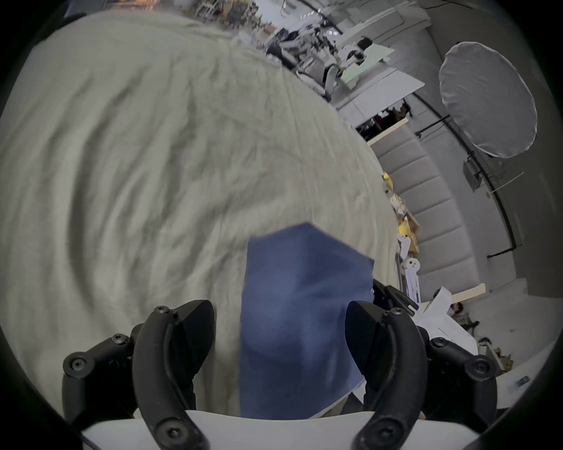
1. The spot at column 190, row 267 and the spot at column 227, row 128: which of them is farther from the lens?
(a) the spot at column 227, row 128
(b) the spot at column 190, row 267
(a) the spot at column 227, row 128
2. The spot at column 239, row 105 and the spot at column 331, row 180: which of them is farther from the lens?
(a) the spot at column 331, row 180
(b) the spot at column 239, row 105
(a) the spot at column 331, row 180
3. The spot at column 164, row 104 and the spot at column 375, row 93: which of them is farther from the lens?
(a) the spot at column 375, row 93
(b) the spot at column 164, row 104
(a) the spot at column 375, row 93
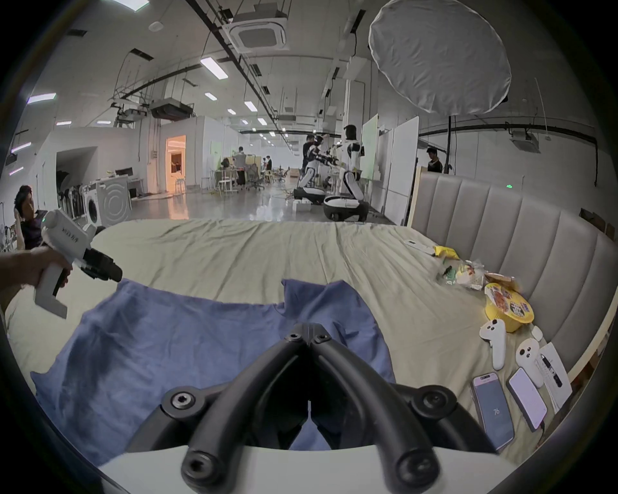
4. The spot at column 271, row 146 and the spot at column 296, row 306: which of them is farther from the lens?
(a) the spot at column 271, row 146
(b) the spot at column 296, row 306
(a) the spot at column 271, row 146
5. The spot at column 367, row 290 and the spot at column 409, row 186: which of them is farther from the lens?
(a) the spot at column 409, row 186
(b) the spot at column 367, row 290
(a) the spot at column 409, row 186
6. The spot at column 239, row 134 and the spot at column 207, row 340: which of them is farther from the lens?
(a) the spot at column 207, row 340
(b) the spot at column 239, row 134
(b) the spot at column 239, row 134
